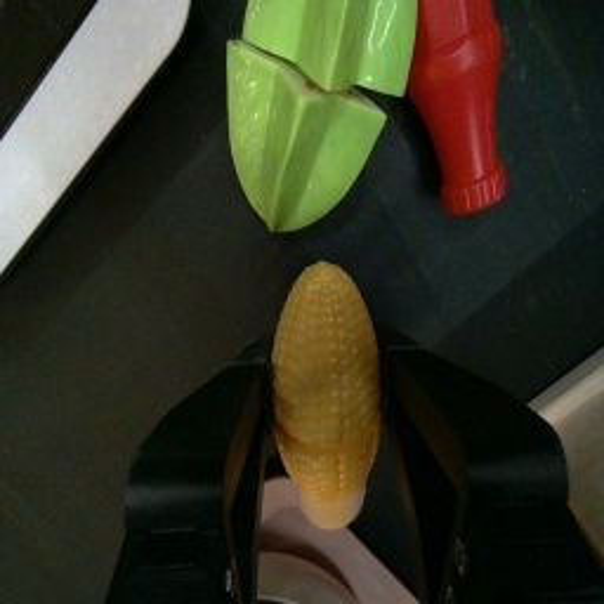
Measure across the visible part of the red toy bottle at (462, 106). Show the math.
Actual size ≈ 2.4 cm
Edges: (416, 108), (494, 105)
Size in the image = √((494 − 416)² + (108 − 105)²) = 78 px
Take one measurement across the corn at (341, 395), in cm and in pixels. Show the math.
Actual size ≈ 3.4 cm
Edges: (275, 398), (379, 394)
Size in the image = √((379 − 275)² + (398 − 394)²) = 104 px
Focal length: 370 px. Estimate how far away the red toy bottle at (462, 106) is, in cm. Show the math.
Depth = focal length × actual size ÷ size in the image = 370 × 2.4 ÷ 78 = 11.4 cm
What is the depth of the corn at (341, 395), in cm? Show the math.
Depth = focal length × actual size ÷ size in the image = 370 × 3.4 ÷ 104 = 12.1 cm
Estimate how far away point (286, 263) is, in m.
0.16
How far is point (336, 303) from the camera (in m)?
0.12
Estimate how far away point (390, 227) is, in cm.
15.2
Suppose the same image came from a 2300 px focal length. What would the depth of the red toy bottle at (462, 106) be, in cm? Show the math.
Depth = focal length × actual size ÷ size in the image = 2300 × 2.4 ÷ 78 = 70.8 cm
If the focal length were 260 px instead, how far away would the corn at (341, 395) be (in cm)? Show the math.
Depth = focal length × actual size ÷ size in the image = 260 × 3.4 ÷ 104 = 8.5 cm
